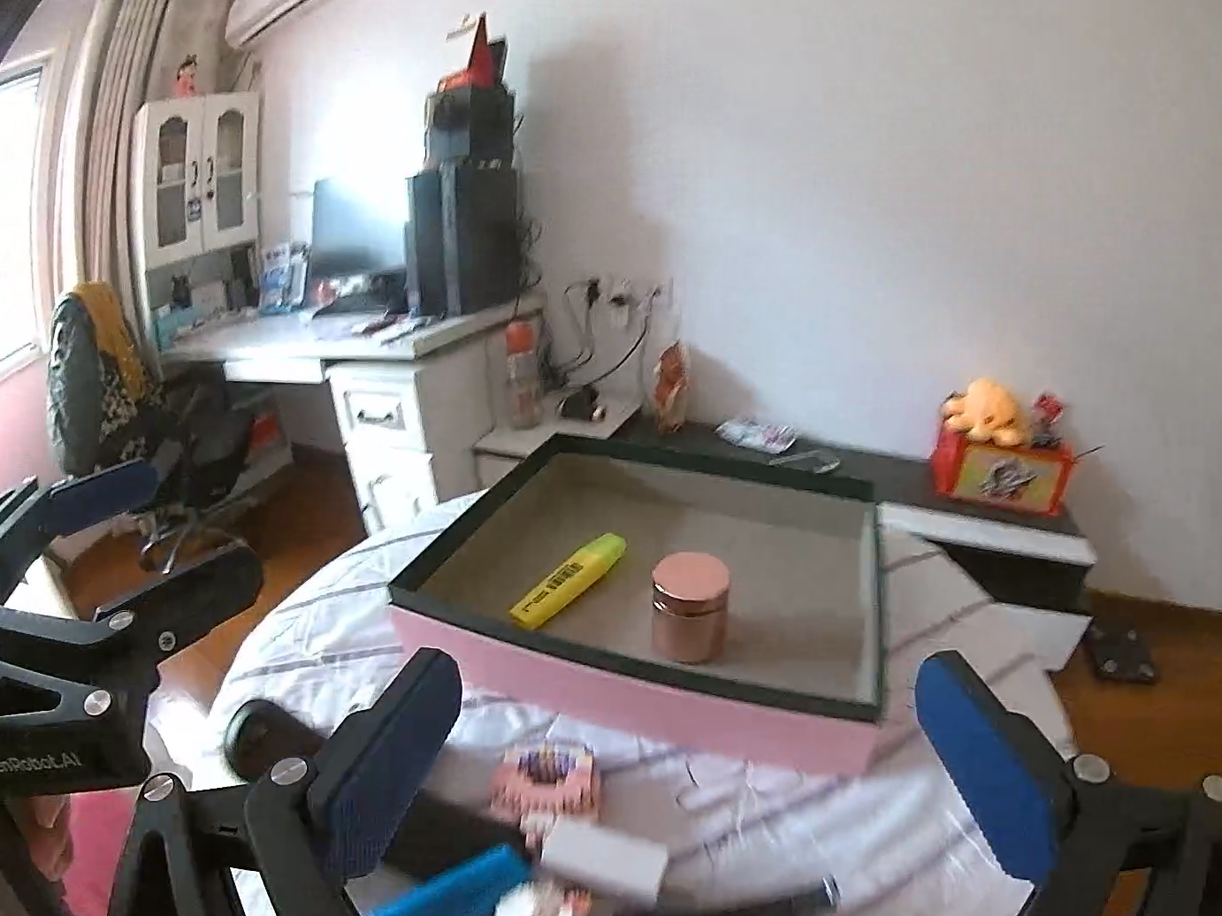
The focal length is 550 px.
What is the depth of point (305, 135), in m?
1.32
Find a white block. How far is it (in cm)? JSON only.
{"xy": [608, 862], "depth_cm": 17.7}
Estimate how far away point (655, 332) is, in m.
1.37
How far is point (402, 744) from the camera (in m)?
0.08
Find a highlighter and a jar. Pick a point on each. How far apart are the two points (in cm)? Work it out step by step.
Highlighter: pixel (599, 555), depth ≈ 37.6 cm
Jar: pixel (687, 583), depth ≈ 30.0 cm
Difference across the image ≈ 6.1 cm
Depth difference = 37.6 - 30.0 = 7.6 cm
Distance = sqrt(difference across the image^2 + depth difference^2) = sqrt(6.1^2 + 7.6^2) = 9.7 cm
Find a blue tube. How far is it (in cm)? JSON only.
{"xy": [452, 902], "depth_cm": 16.2}
